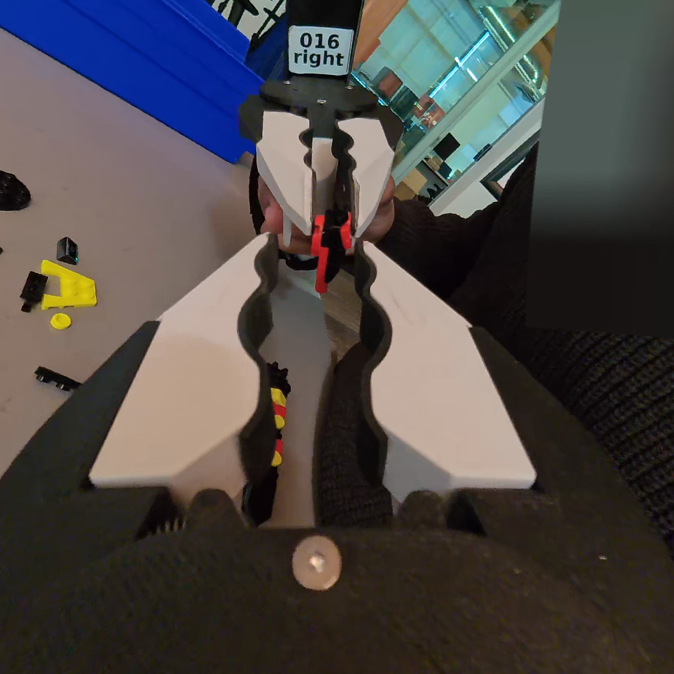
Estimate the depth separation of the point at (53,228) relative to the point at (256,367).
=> 0.138 m
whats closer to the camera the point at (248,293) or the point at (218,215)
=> the point at (248,293)
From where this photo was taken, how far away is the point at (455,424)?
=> 0.075 m
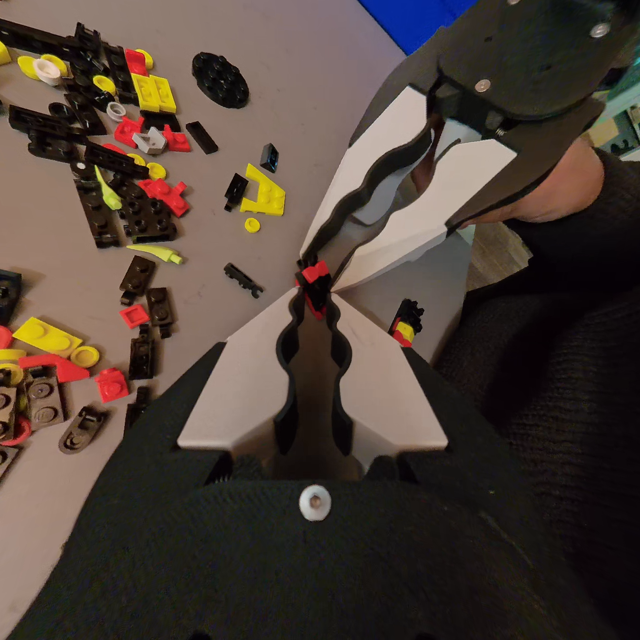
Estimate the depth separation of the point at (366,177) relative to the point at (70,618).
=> 0.103 m
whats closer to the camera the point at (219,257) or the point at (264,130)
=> the point at (219,257)
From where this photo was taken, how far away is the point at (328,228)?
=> 0.150 m
